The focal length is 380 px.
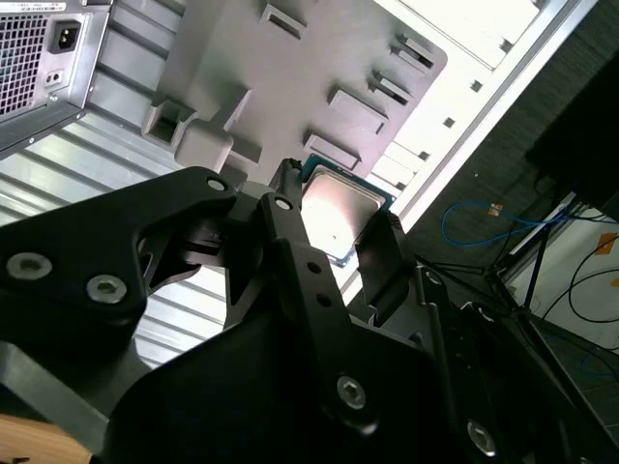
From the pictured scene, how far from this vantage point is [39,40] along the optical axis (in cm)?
26.9

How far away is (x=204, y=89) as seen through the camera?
351 mm

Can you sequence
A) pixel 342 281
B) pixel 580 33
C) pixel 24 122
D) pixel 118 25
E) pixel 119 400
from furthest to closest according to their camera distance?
pixel 580 33 → pixel 342 281 → pixel 118 25 → pixel 24 122 → pixel 119 400

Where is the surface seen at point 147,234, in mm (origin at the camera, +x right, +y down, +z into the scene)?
(-35, 1, 82)

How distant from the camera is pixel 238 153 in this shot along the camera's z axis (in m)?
0.35

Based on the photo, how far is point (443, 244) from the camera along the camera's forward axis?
1477 mm

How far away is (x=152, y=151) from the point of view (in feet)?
1.27

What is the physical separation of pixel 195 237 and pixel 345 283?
388 mm

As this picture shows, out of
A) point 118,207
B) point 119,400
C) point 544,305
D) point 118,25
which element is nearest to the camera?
point 119,400

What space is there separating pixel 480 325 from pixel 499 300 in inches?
53.09

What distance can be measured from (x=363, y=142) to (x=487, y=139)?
1.05m

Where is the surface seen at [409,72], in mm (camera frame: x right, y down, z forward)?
(92, -142, 345)

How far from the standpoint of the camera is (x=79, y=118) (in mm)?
358

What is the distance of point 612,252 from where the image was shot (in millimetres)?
1329

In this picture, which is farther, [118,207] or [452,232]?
[452,232]

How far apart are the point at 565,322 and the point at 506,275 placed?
368 millimetres

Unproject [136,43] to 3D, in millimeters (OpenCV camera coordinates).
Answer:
(-153, -166, 337)

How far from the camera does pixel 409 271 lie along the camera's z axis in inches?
4.91

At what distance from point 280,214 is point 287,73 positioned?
27.5 cm

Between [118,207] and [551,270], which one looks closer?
[118,207]

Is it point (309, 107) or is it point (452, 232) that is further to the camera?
point (452, 232)

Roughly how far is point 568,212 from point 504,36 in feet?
3.23

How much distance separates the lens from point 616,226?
1.27m
